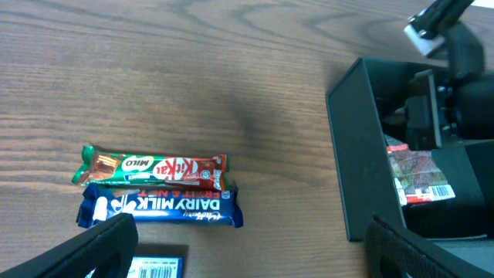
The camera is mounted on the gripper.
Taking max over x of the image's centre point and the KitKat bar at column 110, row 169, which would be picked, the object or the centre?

the centre

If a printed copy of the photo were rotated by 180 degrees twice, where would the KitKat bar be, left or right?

left

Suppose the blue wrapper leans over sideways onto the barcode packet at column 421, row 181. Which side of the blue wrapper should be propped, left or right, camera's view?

right

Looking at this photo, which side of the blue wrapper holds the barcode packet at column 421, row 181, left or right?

right

